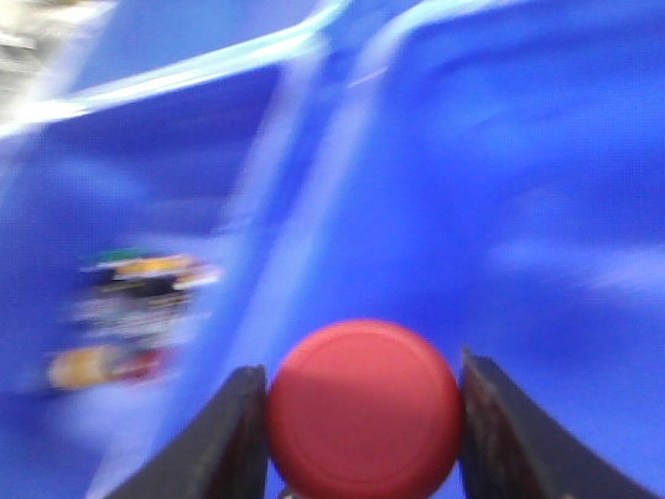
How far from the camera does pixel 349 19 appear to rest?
0.382 meters

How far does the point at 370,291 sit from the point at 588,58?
15.3 cm

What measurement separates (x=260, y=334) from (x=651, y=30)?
0.210 meters

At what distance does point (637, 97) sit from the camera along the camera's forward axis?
289 millimetres

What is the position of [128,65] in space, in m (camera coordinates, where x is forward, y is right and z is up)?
(0.717, -0.237, 0.214)

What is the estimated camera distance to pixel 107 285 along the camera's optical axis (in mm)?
626

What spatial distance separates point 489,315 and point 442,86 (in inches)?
5.82

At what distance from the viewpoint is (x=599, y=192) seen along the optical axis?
374 millimetres

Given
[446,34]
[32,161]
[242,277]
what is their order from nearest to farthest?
[446,34] < [242,277] < [32,161]

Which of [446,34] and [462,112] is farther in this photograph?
[462,112]

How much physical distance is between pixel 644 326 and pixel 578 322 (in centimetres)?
3.5

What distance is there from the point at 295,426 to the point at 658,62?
0.246 m

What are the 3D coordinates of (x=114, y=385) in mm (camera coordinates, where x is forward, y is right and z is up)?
(572, -200, -125)

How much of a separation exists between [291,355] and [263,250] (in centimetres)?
22.0

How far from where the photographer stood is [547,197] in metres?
0.397

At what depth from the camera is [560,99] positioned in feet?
1.015

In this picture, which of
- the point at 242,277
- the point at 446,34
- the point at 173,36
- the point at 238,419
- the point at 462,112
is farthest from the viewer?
the point at 173,36

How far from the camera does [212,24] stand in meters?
0.794

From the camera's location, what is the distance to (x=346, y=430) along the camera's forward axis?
0.108m

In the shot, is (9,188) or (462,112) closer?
(462,112)

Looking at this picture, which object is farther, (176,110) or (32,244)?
(32,244)

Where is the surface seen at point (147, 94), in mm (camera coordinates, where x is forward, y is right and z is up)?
(461, -138, 116)

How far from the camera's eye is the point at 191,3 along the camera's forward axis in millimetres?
768
